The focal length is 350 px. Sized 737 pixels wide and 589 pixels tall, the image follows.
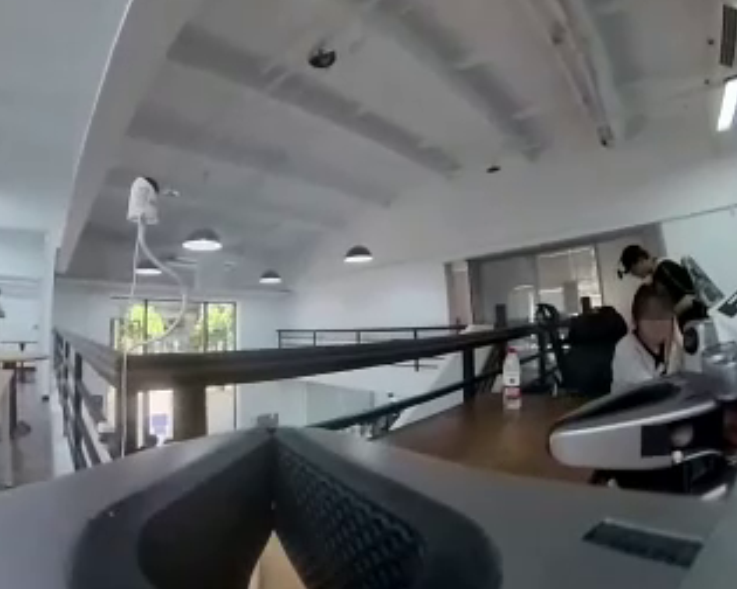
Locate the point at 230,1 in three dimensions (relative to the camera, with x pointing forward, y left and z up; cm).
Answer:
(215.2, 99.1, 240.9)

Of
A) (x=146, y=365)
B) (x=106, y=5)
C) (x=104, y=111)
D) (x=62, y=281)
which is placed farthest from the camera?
(x=62, y=281)

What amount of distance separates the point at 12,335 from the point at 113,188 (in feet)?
9.227

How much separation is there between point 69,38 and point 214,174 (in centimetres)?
297.7

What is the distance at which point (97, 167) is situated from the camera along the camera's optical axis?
1.809m

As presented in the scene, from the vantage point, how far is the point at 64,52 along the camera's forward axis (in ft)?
6.729

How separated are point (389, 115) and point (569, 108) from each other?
243.4 cm

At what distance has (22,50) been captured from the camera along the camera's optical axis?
180.0 cm

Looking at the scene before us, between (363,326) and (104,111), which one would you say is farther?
(363,326)

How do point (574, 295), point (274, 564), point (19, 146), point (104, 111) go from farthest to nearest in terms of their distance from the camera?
point (574, 295), point (19, 146), point (104, 111), point (274, 564)

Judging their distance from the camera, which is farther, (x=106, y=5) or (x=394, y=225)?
(x=394, y=225)

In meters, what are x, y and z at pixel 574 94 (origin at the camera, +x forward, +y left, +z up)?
(3.696, -2.528, 2.225)

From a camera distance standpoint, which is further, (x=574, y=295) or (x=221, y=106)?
(x=574, y=295)

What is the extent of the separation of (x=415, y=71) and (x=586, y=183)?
3415 mm

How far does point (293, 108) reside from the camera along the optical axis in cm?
382.7

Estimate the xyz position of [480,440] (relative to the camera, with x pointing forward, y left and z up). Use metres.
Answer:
(0.977, -0.320, -0.402)

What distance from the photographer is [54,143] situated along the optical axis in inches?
130.00

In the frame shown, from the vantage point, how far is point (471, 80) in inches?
143.25

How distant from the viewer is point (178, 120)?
142.11 inches

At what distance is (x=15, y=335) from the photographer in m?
3.247

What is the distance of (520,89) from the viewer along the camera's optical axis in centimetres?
386.7

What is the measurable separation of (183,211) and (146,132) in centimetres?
231.7

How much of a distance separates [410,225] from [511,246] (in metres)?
1.845
